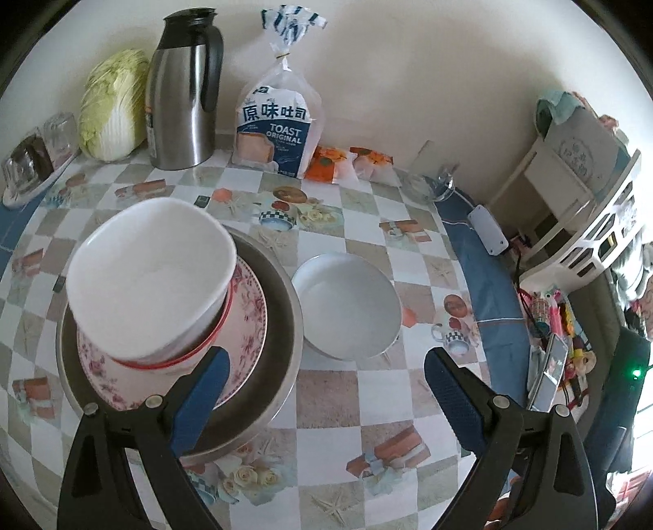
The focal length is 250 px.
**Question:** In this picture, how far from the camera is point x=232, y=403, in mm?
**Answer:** 159 millimeters

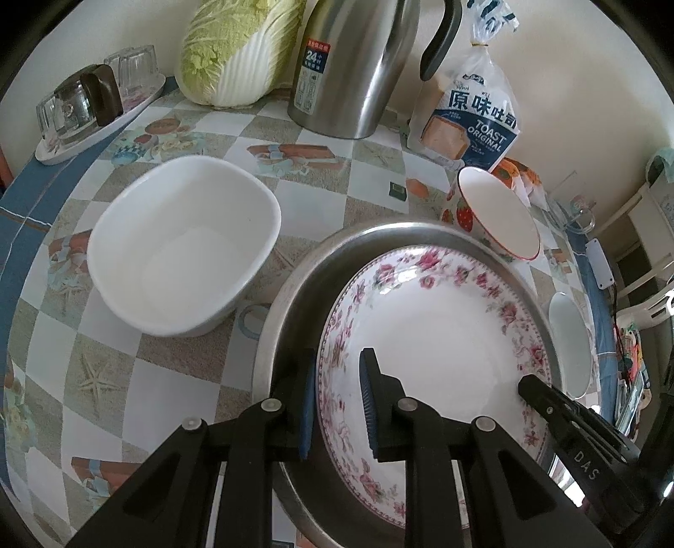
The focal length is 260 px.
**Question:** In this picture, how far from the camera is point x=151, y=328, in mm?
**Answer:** 94 millimeters

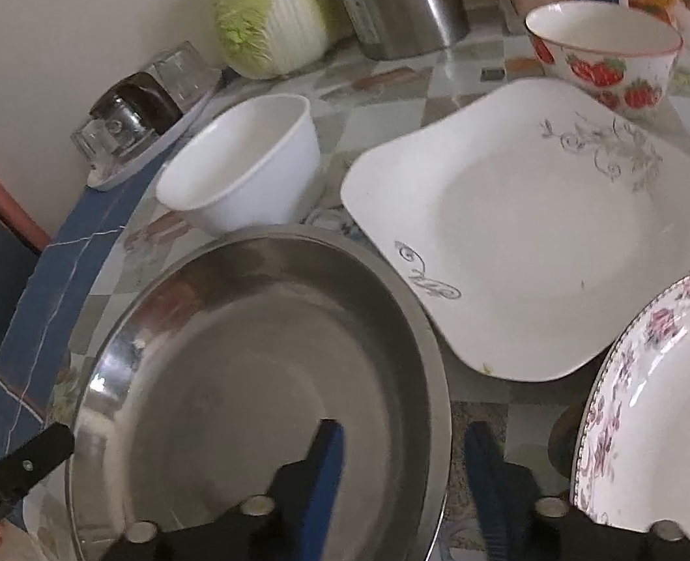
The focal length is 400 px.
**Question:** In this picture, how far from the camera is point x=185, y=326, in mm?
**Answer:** 251 millimeters

